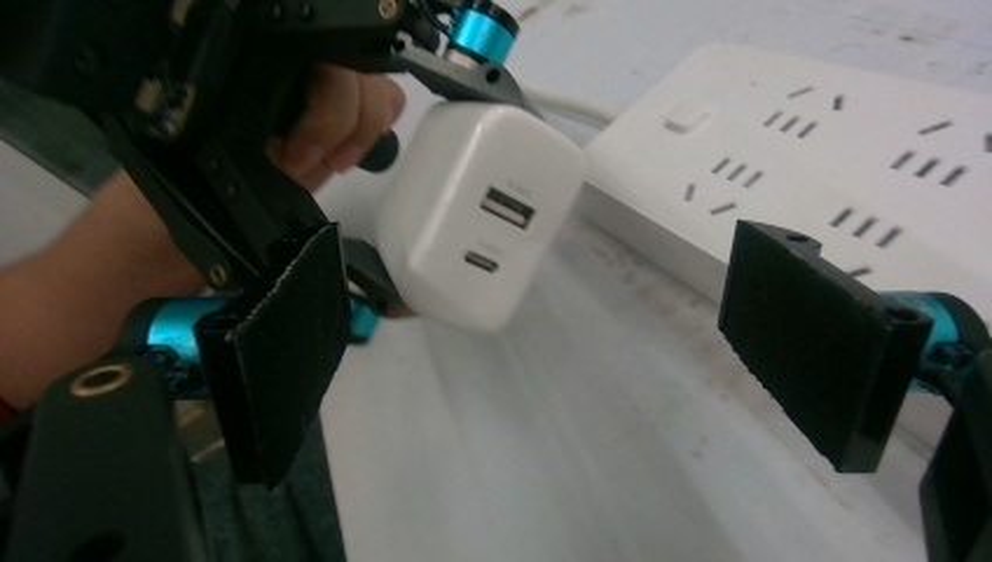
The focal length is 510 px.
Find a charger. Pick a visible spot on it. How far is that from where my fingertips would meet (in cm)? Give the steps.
Where the fingertips would meet: pixel (535, 319), depth ≈ 11.2 cm
Charger: pixel (487, 181), depth ≈ 13.5 cm
Ahead = object depth - fingertip depth = 13.5 - 11.2 = 2.3 cm
Right of the fingertips ≈ -1.1 cm
Down from the fingertips ≈ -3.5 cm
Distance = √(ahead² + right² + down²) = √(2.3² + (-1.1)² + (-3.5)²) = 4.3 cm
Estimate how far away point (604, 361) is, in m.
0.18
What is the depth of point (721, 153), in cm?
17.2
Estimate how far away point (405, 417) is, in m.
0.21
